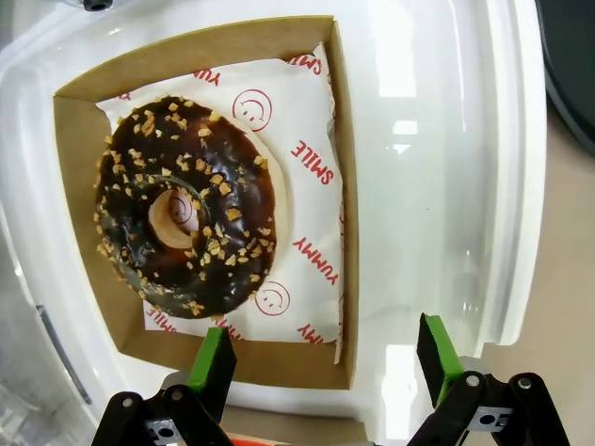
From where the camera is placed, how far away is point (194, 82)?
13.2cm

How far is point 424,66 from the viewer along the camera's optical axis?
0.374 ft

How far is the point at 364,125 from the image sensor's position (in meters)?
0.13

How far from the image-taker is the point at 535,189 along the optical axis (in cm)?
10.3

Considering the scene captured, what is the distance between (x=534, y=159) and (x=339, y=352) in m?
0.12

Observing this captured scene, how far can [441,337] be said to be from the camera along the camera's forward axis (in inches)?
4.60

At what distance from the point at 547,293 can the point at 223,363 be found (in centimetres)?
15.5

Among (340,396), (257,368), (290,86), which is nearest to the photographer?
(290,86)

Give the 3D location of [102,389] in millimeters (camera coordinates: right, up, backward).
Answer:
(-169, -143, -236)

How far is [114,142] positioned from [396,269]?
13.2 centimetres

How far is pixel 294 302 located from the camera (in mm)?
158

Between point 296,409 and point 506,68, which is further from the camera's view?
point 296,409

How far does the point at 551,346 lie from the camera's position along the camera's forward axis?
0.14 m

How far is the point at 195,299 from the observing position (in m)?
0.13

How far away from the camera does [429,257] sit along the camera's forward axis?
139mm

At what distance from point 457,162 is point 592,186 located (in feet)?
0.24

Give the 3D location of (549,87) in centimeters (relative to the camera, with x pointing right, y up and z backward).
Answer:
(9.9, 5.4, -10.1)

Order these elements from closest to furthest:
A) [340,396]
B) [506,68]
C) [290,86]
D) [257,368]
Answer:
1. [506,68]
2. [290,86]
3. [257,368]
4. [340,396]

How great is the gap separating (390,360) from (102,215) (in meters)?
0.15

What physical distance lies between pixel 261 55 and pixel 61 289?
8.39 inches

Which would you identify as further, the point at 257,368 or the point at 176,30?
the point at 257,368

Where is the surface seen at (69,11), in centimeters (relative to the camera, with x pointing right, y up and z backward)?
(-11.7, 10.9, -12.2)

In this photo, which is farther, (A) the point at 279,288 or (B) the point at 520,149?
(A) the point at 279,288
